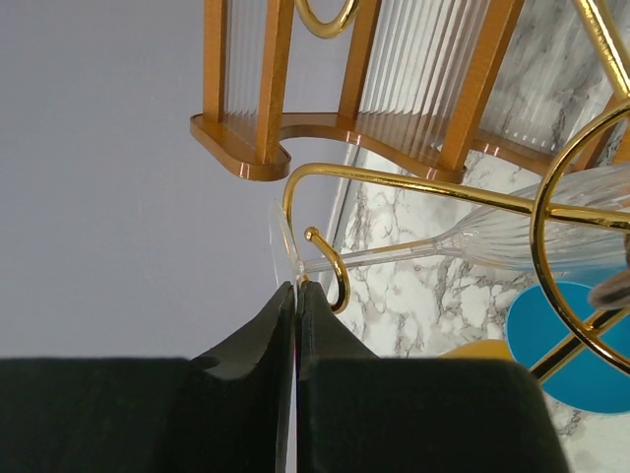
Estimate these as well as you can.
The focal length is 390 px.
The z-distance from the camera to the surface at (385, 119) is 38.8 cm.
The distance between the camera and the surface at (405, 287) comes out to 57.1 cm.
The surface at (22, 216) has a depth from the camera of 40.6 cm.
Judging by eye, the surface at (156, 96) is 41.5 cm from the camera.
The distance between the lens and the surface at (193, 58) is 41.5 cm.
